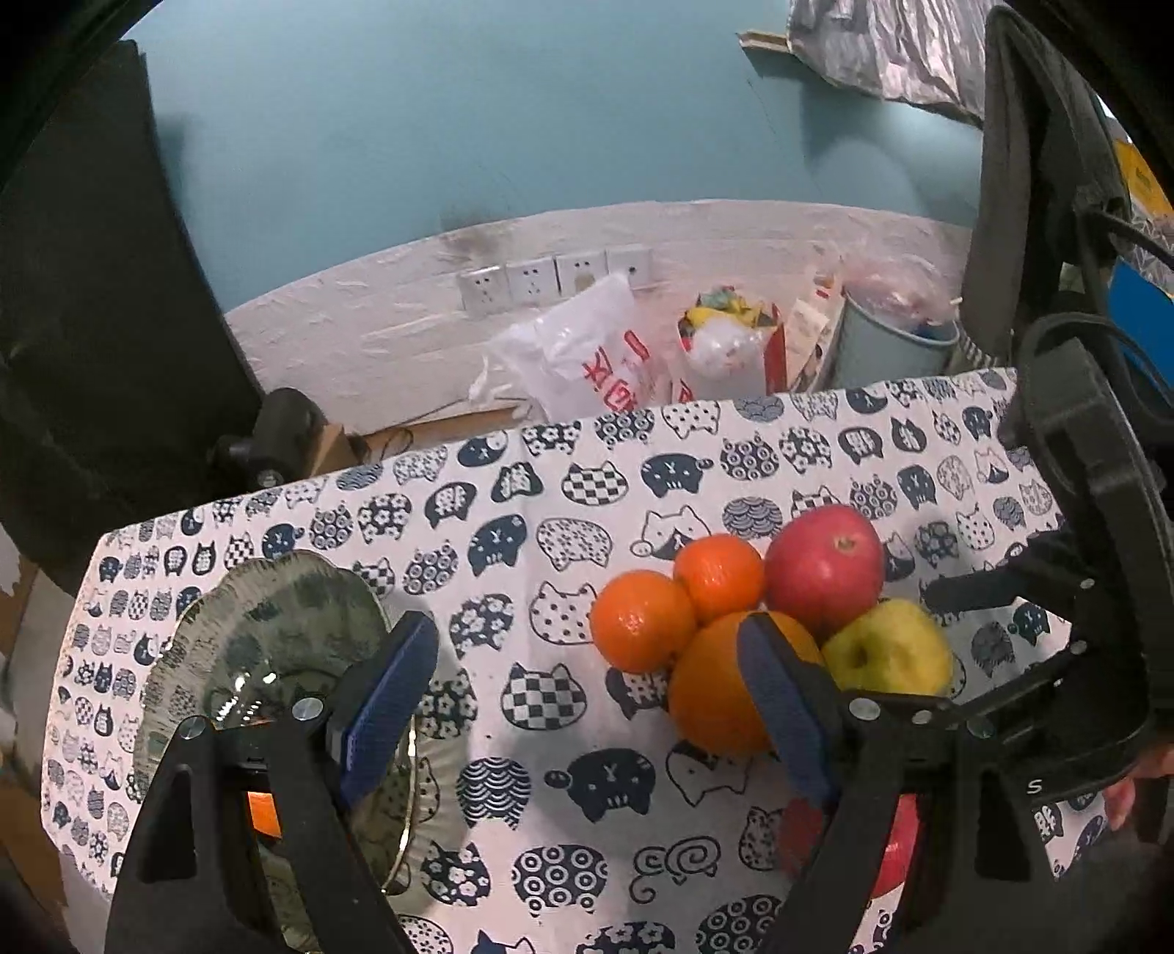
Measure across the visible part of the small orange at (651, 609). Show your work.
True span: about 4.6 cm
Edge pixels: (605, 659), (676, 583)
Apparent span = sqrt((676 - 605)^2 + (659 - 583)^2) = 104 px
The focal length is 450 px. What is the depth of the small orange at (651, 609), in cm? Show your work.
Depth = focal length * true span / apparent span = 450 * 4.6 / 104 = 19.9 cm
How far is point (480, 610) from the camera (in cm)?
23.0
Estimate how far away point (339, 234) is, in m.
0.591
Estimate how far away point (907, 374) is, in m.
0.610
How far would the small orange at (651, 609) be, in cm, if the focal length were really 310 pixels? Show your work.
Depth = focal length * true span / apparent span = 310 * 4.6 / 104 = 13.7 cm
